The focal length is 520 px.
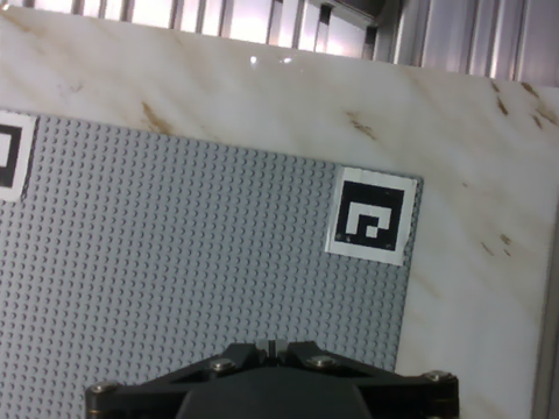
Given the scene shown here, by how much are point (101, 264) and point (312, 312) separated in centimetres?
17.3

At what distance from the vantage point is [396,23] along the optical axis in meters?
0.433

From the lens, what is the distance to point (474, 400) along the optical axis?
1.384ft

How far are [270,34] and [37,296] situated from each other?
0.283 m

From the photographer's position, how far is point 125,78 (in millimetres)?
428

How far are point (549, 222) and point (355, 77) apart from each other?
7.72 inches

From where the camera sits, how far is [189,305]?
42.2cm

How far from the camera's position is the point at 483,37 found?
0.433 m

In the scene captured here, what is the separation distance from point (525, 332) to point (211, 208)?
0.890 feet

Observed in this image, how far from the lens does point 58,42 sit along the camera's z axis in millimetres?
428

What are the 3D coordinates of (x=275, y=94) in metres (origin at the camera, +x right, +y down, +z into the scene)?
(-0.003, -0.094, 0.429)

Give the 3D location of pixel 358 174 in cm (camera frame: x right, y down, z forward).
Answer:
(6.4, -2.9, 42.6)

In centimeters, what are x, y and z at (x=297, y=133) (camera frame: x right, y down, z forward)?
(1.5, -6.2, 42.8)

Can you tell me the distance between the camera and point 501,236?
0.426 m

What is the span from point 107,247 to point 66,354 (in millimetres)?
90

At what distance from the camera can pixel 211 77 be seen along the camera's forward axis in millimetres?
429

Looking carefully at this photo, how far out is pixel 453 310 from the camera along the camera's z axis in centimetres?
42.4

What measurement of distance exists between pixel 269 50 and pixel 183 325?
23.3 cm
